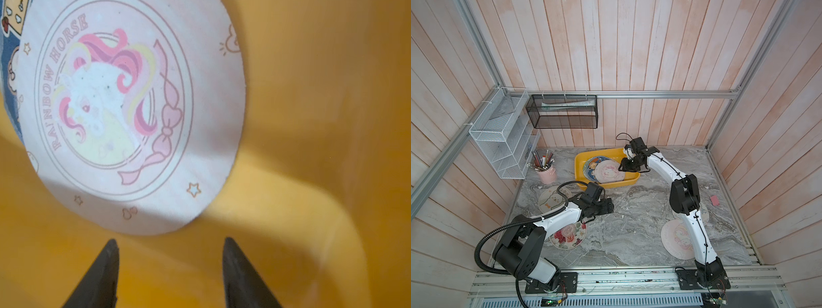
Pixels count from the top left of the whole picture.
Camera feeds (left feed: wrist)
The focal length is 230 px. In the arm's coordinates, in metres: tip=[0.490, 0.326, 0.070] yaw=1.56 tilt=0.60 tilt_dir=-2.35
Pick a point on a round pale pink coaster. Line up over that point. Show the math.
Round pale pink coaster: pixel (129, 92)
Going straight down, the gripper lands at: (208, 211)
Offset right in the image ≈ -0.044 m
Offset up in the image ≈ 0.067 m
Image right, in the arm's axes = (cos(yaw), sin(yaw)) = (cos(1.56), sin(1.56)) = (0.011, 1.000)
Image up, in the arm's axes = (-sin(yaw), cos(yaw)) = (-1.000, 0.011)
Move = offset right × image right + offset up × image up = -0.044 × (0.011, 1.000) + 0.067 × (-1.000, 0.011) = (-0.067, -0.043) m
Goal = tip + move = (0.490, 0.326) + (-0.067, -0.043) = (0.423, 0.283) m
Distance to move = √((-0.067)² + (-0.043)²) = 0.080 m
Lined up to begin with (within 0.02 m)? 0.080 ≥ 0.02, so no
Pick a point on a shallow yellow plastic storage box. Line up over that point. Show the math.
Shallow yellow plastic storage box: pixel (352, 65)
Going straight down, the gripper lands at: (208, 211)
Offset right in the image ≈ 0.066 m
Offset up in the image ≈ 0.076 m
Image right, in the arm's axes = (cos(yaw), sin(yaw)) = (cos(1.56), sin(1.56)) = (0.011, 1.000)
Image up, in the arm's axes = (-sin(yaw), cos(yaw)) = (-1.000, 0.011)
Move = offset right × image right + offset up × image up = 0.066 × (0.011, 1.000) + 0.076 × (-1.000, 0.011) = (-0.075, 0.067) m
Goal = tip + move = (0.490, 0.326) + (-0.075, 0.067) = (0.415, 0.393) m
Distance to move = √((-0.075)² + 0.067²) = 0.101 m
Lined up to begin with (within 0.02 m)? 0.101 ≥ 0.02, so no
